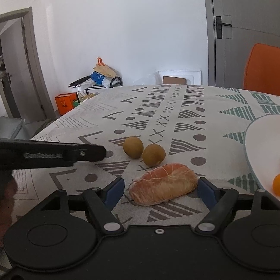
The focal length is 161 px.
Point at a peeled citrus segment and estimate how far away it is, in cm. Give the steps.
Location: (164, 183)
Endpoints: (130, 196), (194, 172)
Size in the image = sqrt((194 - 130)^2 + (196 - 172)^2) = 68 px
True size: about 6.7 cm
Depth = focal length * true size / size in the image = 161 * 6.7 / 68 = 15.9 cm
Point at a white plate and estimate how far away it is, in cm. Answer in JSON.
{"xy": [262, 140], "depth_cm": 17.3}
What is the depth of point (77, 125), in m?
0.30
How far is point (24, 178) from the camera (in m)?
0.18
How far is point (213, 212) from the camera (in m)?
0.07
